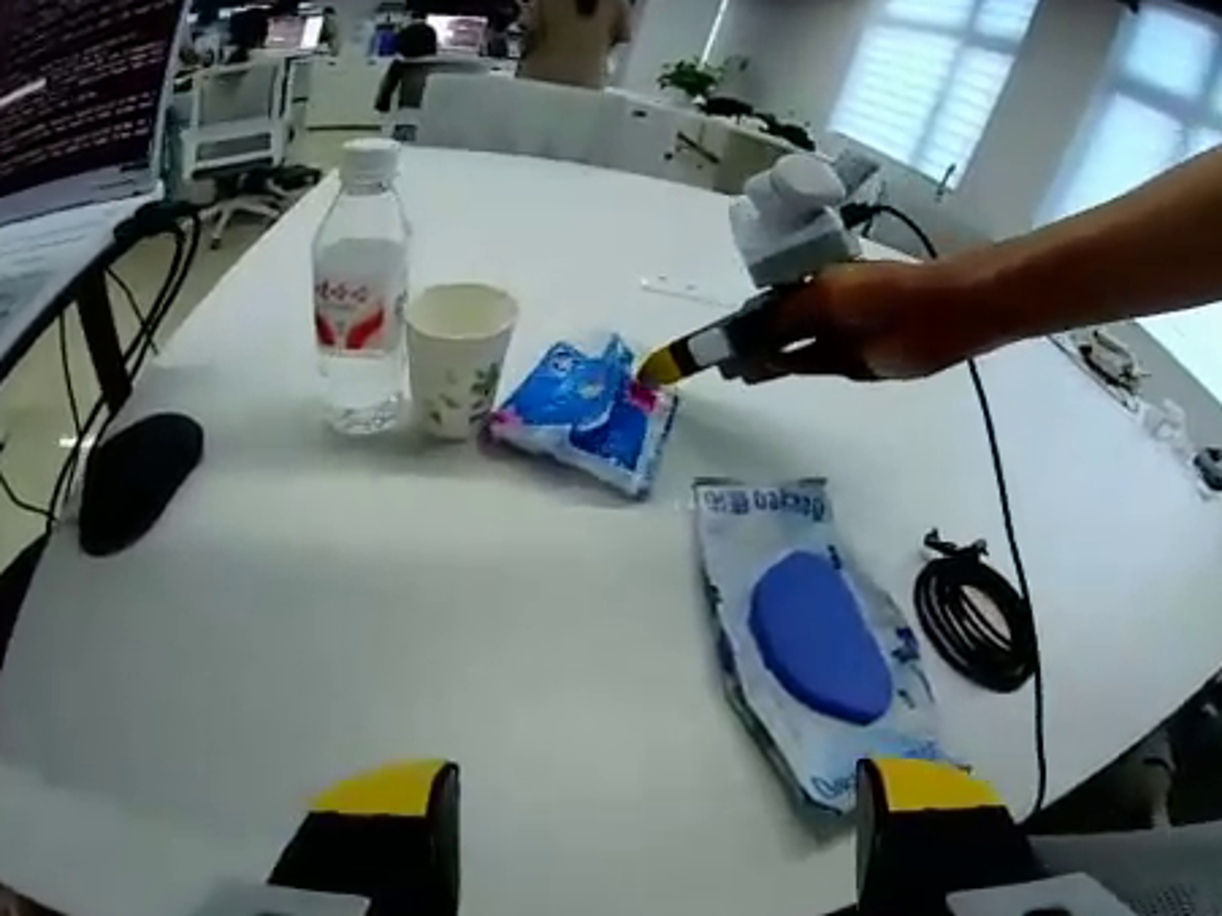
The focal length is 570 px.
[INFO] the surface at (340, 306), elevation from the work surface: 3.6 inches.
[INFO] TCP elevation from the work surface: 4.5 inches.
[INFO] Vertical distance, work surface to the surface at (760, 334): 3.9 inches.
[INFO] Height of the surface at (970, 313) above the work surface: 6.9 inches.
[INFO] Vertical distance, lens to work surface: 9.2 inches.
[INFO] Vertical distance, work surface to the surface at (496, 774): 0.0 inches.
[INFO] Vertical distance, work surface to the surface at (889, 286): 6.4 inches.
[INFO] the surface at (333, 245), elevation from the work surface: 4.9 inches.
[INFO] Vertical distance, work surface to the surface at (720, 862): 0.0 inches.
